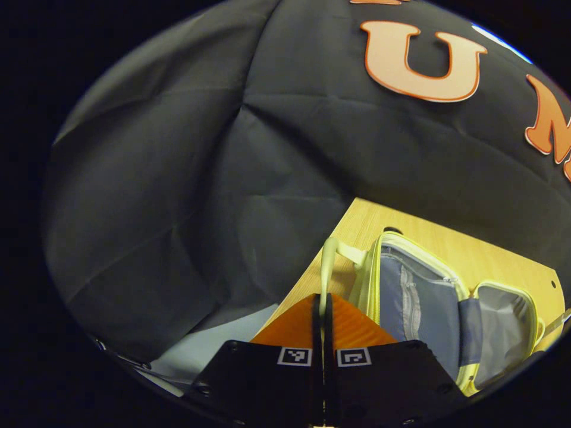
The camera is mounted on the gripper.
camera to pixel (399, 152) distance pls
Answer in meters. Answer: 0.435 meters
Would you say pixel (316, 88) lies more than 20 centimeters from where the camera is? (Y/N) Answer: Y
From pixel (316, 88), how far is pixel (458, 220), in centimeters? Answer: 65.9 centimeters
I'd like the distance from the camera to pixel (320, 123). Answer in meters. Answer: 0.506 meters
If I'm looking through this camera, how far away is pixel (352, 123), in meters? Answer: 0.460 meters
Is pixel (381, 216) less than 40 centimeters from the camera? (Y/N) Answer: N
